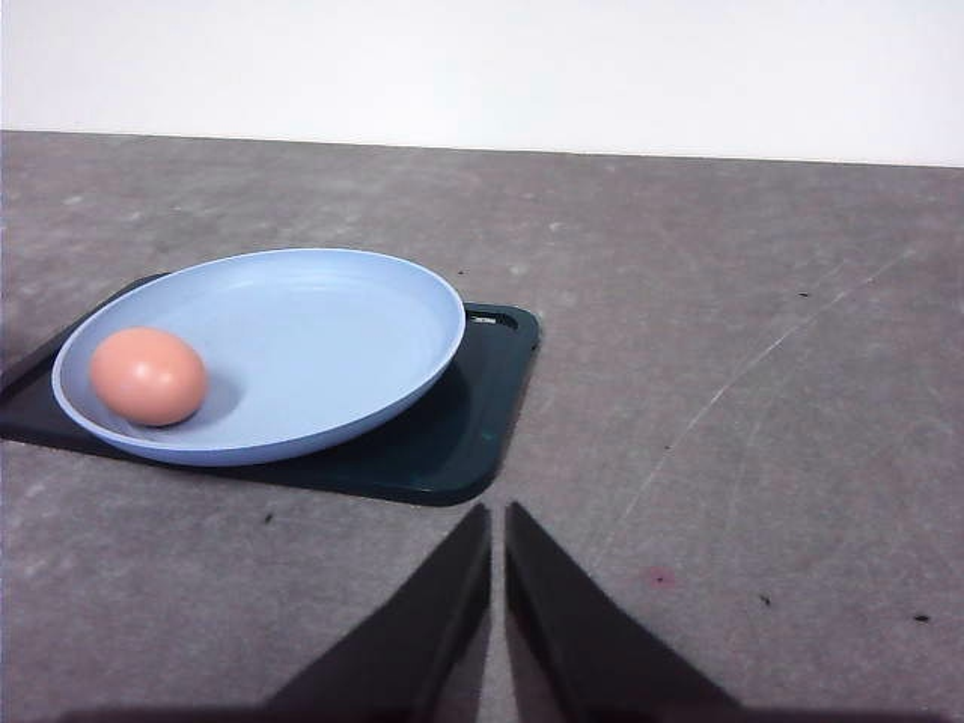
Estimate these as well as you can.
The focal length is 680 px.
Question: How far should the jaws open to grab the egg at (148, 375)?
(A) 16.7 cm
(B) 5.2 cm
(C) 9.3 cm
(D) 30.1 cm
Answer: (B)

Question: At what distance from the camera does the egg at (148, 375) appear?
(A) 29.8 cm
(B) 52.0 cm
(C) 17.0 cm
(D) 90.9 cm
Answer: (A)

